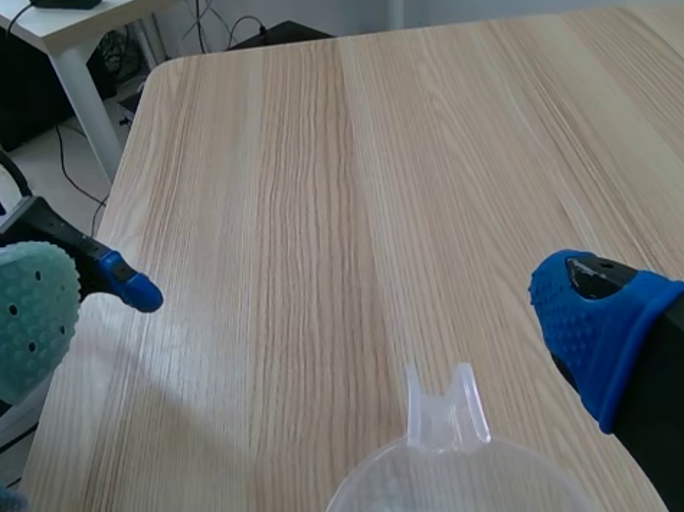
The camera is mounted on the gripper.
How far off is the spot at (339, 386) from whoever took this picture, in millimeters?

320 millimeters

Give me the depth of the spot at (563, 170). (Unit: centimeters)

43.1 centimeters

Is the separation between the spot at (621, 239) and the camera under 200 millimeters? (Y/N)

N

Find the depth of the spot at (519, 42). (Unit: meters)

0.586 meters

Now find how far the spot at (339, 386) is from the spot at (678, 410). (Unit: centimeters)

25.1 centimeters

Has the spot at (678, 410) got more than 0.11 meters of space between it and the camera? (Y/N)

N

